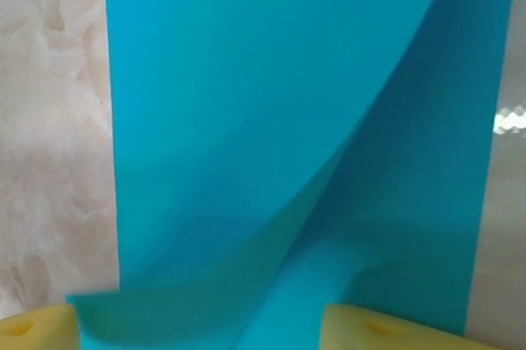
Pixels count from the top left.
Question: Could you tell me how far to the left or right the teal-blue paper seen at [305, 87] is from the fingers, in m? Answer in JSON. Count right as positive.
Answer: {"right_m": 0.020}

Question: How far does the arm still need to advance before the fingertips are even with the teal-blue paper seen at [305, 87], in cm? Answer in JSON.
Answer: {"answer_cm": 2.0}

